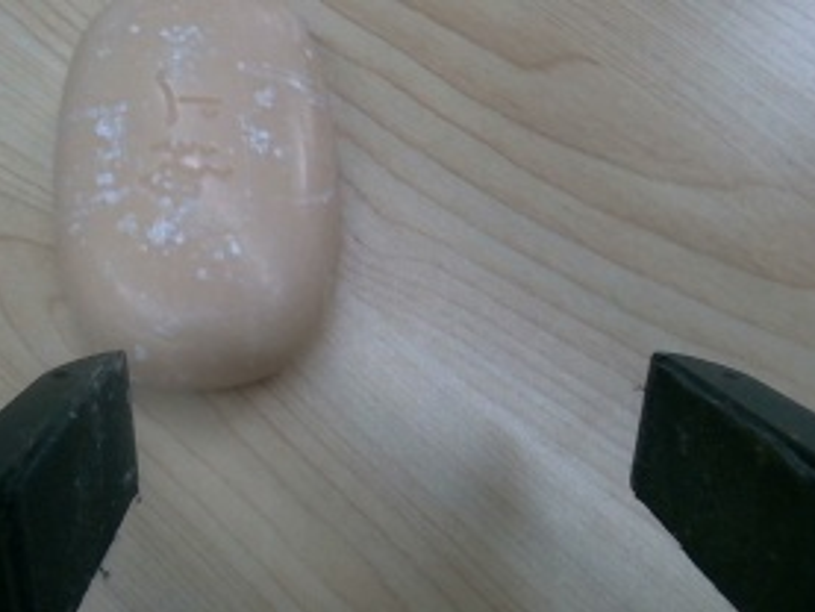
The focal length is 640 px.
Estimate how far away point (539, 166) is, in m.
0.15
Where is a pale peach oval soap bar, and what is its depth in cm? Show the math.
Pixel: (195, 166)
Edges: (60, 194), (333, 194)
Span in the image = 333 - 60 = 273 px
Real span ≈ 5.3 cm
Depth = focal length * real span / span in the image = 640 * 5.3 / 273 = 12.4 cm
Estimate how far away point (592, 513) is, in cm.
13.2
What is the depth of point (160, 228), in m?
0.12
